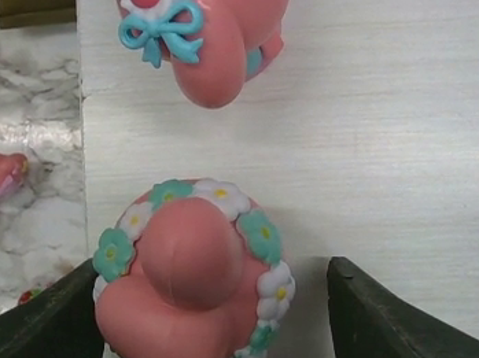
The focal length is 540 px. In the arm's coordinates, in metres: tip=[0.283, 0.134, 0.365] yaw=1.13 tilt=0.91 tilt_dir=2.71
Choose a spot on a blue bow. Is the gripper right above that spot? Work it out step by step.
Blue bow: pixel (164, 29)
Going straight down, the gripper lands at: (217, 268)
Offset right in the image ≈ -0.007 m
Offset up in the image ≈ 0.050 m
Image right, in the arm's axes = (cos(yaw), sin(yaw)) = (cos(1.13), sin(1.13)) = (0.427, 0.904)
Image up, in the arm's axes = (-sin(yaw), cos(yaw)) = (-0.904, 0.427)
Move = offset right × image right + offset up × image up = -0.007 × (0.427, 0.904) + 0.050 × (-0.904, 0.427) = (-0.048, 0.015) m
Target = tip + move = (0.283, 0.134) + (-0.048, 0.015) = (0.235, 0.149) m
Distance to move = √((-0.048)² + 0.015²) = 0.050 m
Lined up (within 0.02 m)? 0.050 ≥ 0.02, so no
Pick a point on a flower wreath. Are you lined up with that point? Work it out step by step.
Flower wreath: pixel (113, 259)
Going straight down, the gripper lands at: (217, 268)
Offset right in the image ≈ -0.021 m
Offset up in the image ≈ 0.005 m
Image right, in the arm's axes = (cos(yaw), sin(yaw)) = (cos(1.13), sin(1.13)) = (0.427, 0.904)
Image up, in the arm's axes = (-sin(yaw), cos(yaw)) = (-0.904, 0.427)
Move = offset right × image right + offset up × image up = -0.021 × (0.427, 0.904) + 0.005 × (-0.904, 0.427) = (-0.013, -0.017) m
Target = tip + move = (0.283, 0.134) + (-0.013, -0.017) = (0.270, 0.117) m
Distance to move = √((-0.013)² + (-0.017)²) = 0.021 m
Lined up (within 0.02 m)? 0.021 ≥ 0.02, so no
